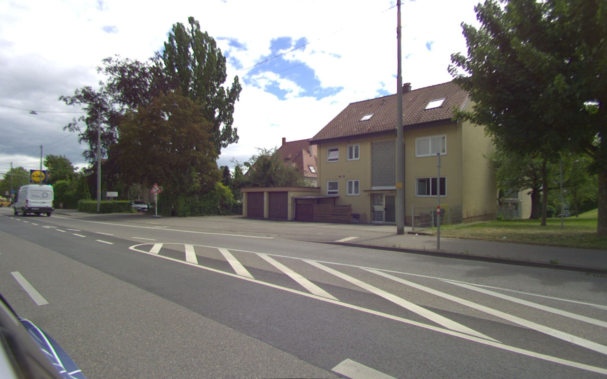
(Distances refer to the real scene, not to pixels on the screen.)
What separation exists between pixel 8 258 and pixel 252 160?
26.2 m

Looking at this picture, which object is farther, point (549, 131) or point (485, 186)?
point (485, 186)

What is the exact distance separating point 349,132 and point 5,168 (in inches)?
1602

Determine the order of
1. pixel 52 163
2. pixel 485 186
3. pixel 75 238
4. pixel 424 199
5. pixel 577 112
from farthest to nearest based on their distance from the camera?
pixel 52 163
pixel 485 186
pixel 424 199
pixel 75 238
pixel 577 112

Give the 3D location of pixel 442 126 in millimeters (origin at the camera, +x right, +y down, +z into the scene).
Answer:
(9031, -3799, 19817)

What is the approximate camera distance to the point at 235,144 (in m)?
51.3

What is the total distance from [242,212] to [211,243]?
1881 cm

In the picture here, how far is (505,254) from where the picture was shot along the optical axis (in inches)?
369

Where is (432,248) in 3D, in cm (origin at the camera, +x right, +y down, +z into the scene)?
(445, 196, 1053)

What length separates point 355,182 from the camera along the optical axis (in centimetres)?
2442

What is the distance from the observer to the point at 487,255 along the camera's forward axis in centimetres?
951

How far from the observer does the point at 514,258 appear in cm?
893

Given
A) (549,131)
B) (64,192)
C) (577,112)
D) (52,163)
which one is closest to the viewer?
(577,112)

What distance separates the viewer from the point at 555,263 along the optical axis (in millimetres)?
8343

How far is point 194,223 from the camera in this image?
2588cm

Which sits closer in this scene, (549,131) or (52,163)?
(549,131)

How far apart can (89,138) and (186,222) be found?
2181 cm

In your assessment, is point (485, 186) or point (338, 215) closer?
point (338, 215)

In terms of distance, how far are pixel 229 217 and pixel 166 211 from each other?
5689 millimetres

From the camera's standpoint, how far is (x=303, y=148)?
181 ft

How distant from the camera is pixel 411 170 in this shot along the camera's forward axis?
2196cm

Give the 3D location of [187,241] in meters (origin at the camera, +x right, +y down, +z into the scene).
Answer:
(-4.74, 2.18, 13.45)

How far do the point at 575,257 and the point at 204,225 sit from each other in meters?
20.2
